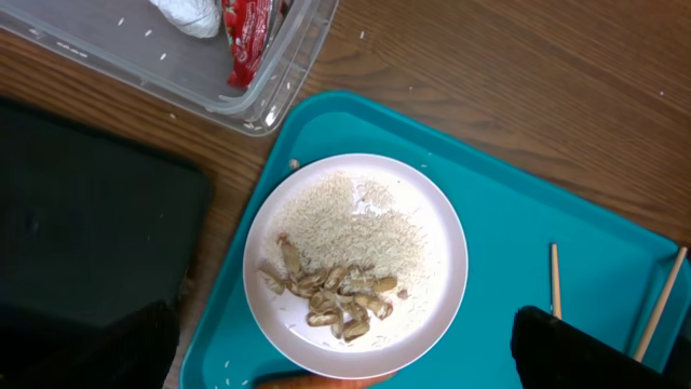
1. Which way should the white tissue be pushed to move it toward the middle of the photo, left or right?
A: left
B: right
B
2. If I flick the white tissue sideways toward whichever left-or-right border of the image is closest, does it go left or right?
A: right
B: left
B
